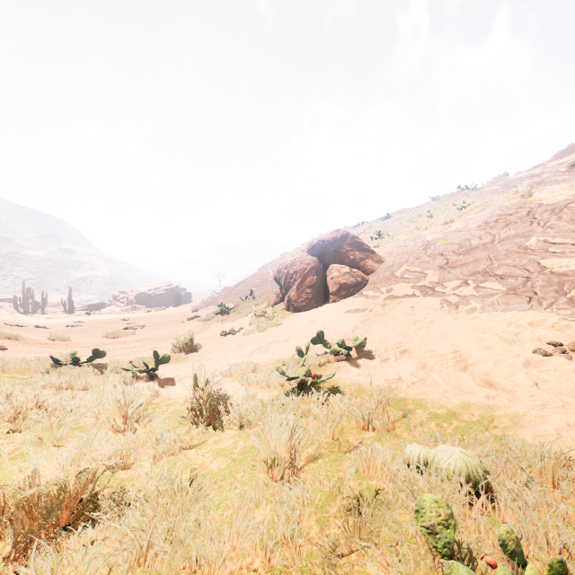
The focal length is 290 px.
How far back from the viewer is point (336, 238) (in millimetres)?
10133

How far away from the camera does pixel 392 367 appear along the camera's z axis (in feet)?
12.2

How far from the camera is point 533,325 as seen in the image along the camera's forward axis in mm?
4320

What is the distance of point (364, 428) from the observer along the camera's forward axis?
2332 mm

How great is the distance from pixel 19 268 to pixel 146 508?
334ft

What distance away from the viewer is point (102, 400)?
3.04 metres

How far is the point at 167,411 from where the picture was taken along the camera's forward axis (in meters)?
3.01

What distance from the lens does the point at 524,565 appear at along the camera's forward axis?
1045 mm

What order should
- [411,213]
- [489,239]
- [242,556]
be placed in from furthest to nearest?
[411,213], [489,239], [242,556]

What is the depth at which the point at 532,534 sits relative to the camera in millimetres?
1146

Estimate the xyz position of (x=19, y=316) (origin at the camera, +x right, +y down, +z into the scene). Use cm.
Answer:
(-1985, 216, 2128)

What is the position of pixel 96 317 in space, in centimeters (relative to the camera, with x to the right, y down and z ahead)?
(-1617, 255, 2434)

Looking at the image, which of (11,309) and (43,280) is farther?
(43,280)

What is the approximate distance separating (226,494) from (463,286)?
6.34 m

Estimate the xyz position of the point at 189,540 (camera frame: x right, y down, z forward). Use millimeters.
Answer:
(-450, 1156, 1314)

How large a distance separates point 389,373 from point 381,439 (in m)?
1.51

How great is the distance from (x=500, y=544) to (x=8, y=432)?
3361 mm

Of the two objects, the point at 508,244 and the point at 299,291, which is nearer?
the point at 508,244

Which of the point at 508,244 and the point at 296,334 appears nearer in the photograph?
the point at 296,334

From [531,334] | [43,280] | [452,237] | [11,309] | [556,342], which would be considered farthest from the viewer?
[43,280]

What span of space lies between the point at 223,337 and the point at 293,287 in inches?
105

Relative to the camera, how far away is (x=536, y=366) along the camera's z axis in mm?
3258

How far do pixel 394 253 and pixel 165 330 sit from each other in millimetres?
9050
